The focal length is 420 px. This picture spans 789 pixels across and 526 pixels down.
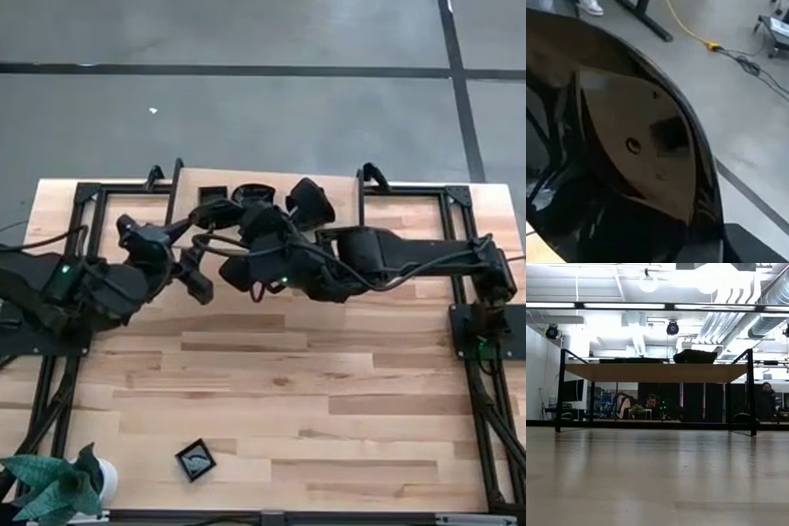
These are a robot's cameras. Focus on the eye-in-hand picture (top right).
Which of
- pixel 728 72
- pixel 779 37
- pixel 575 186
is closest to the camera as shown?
pixel 575 186

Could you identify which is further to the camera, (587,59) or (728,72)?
(728,72)

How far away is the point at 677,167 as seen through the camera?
11.0 centimetres

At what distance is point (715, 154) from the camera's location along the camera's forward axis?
230.7 cm

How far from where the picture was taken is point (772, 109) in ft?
9.471

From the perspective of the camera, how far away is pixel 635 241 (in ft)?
0.412

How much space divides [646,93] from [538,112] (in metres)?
0.036

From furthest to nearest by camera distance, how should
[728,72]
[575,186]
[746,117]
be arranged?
[728,72] → [746,117] → [575,186]

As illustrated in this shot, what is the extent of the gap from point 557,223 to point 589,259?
0.016 metres

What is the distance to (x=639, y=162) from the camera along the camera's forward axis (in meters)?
0.117

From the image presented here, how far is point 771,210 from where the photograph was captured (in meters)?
2.077

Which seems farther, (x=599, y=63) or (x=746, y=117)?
(x=746, y=117)

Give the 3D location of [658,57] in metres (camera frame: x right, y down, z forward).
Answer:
(0.010, -0.499, 2.949)

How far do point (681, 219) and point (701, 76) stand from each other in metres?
2.874

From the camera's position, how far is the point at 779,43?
3.498m

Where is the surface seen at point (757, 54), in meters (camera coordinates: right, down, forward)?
(0.821, -0.630, 3.472)

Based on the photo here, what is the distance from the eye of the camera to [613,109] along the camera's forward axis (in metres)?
0.115

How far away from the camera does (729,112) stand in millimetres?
2696

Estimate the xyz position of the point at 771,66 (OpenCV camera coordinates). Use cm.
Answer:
(91.1, -50.9, 335.6)

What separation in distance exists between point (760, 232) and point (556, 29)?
76.82 inches

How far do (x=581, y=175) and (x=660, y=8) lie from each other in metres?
3.598
